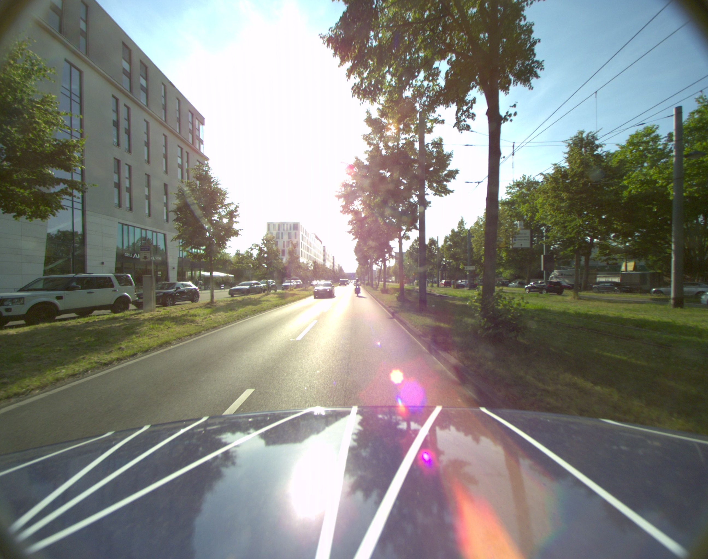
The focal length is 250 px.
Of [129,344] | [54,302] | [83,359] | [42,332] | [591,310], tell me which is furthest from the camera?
[591,310]

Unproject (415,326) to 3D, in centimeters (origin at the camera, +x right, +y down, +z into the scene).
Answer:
(182, 135, 758)

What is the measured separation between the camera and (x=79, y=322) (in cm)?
1020

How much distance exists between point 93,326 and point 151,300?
2.88 metres

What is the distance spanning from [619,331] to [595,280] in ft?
156

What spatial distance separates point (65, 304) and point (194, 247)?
6.54 m

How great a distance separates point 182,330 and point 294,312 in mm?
5444

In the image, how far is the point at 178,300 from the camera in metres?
15.4

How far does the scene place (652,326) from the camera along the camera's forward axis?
7.48 metres

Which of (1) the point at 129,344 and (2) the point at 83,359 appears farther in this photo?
(1) the point at 129,344

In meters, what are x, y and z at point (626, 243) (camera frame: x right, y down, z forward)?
(32.92, -4.72, 30.15)

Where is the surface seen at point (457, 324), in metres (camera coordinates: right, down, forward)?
(3.44, 1.42, 8.40)

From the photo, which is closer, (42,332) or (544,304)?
(42,332)

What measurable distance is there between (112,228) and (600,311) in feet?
115

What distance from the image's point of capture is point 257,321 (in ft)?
34.6

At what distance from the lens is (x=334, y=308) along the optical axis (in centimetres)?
1489

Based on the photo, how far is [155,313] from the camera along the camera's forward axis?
37.7ft

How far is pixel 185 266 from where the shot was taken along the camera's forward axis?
1279 inches

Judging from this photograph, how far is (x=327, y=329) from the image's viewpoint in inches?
330

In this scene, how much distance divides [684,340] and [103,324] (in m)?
17.3

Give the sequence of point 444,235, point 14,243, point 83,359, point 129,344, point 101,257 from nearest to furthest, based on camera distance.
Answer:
1. point 83,359
2. point 129,344
3. point 14,243
4. point 101,257
5. point 444,235

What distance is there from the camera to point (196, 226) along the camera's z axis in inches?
540

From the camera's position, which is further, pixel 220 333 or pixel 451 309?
pixel 451 309
